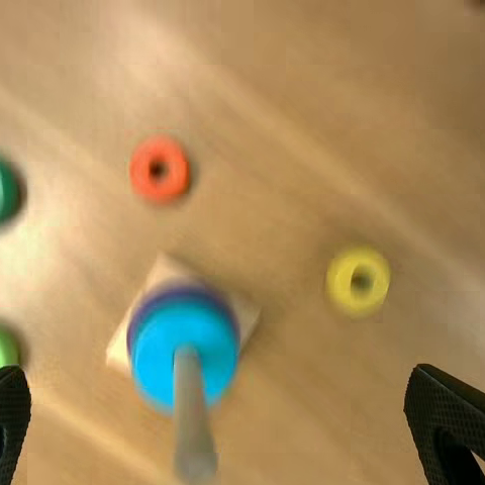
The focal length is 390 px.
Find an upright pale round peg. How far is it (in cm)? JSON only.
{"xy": [193, 429], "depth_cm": 13.2}
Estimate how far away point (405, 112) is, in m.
0.31
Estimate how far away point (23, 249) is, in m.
0.29
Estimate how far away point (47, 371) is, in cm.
29.3
